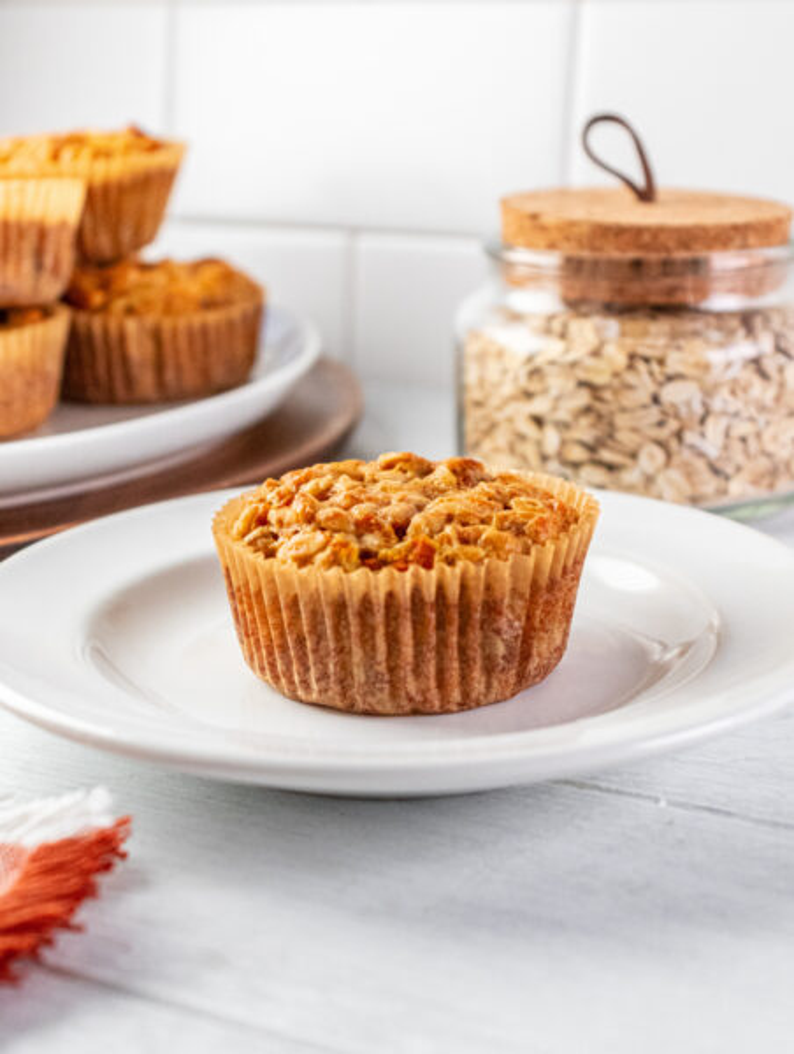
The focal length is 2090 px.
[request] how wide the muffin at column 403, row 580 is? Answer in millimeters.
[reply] I'd say 65 mm.
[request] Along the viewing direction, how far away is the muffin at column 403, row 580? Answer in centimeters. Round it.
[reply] Estimated at 38 cm.
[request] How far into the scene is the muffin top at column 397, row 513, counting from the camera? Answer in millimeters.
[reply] Estimated at 389 mm.
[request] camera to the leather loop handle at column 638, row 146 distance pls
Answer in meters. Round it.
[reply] Depth: 0.48 m.
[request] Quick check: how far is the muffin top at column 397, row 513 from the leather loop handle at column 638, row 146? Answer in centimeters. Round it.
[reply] About 14 cm, straight-line.
